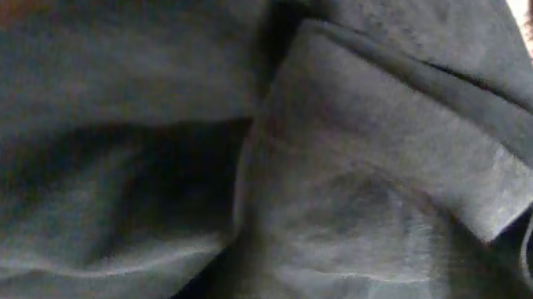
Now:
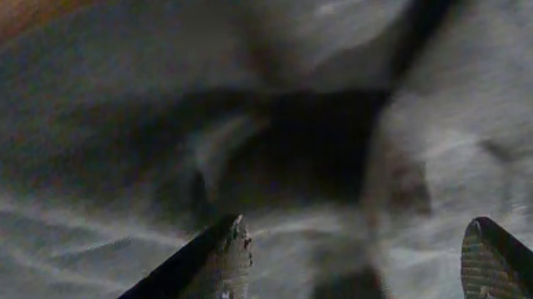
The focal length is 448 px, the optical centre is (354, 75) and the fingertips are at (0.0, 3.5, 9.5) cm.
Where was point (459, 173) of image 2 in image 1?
[347, 198]
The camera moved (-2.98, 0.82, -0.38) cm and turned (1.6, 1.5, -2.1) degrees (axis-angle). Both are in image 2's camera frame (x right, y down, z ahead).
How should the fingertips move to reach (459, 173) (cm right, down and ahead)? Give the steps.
In image 1: (347, 198)
Lens distortion: small
With the camera's turn undone = (347, 198) rotated by (-1.6, -1.5, 2.1) degrees = (330, 211)
Shift in x = 330 - 459 = -129 px
Pixels from centre = 330 - 354 = -24 px
Depth = (focal length · move right - pixels from centre · move ahead) / shift = (448 · (-2.98) - (-24) · (-0.38)) / (-129) = (-1335.04 - 9.12) / (-129) = -1344.16 / (-129) = 10.4 cm
Right of the camera = (x - centre x) · depth / focal length = (459 - 354) · 10.4 / 448 = 2.4 cm
Down from the camera = (y - centre y) · depth / focal length = (173 - 75) · 10.4 / 448 = 2.3 cm
Offset = (right, down, depth) - fingertips = (2.4, 2.3, 10.4) - (0.0, 3.5, 9.5) = (2.4, -1.2, 0.9) cm
Would closing now pinch that exact spot? maybe
